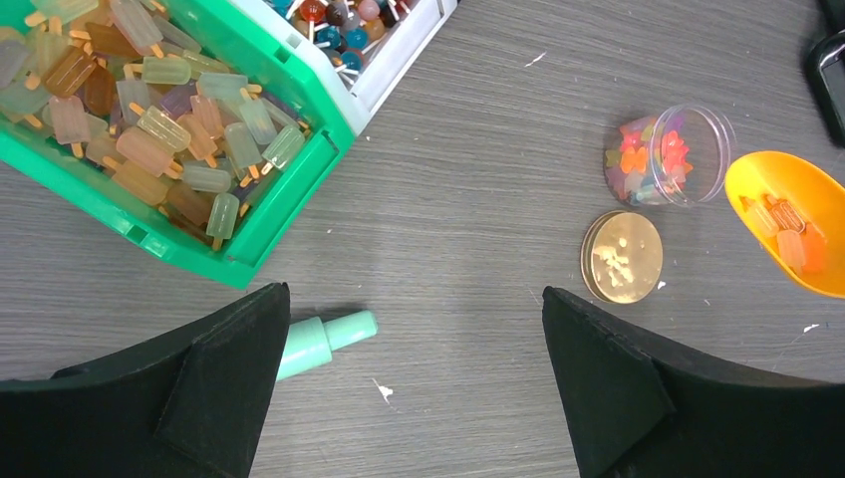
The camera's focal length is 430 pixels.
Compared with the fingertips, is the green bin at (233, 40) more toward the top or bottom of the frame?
Top.
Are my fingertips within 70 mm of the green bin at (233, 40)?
No.
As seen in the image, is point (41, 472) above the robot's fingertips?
No.
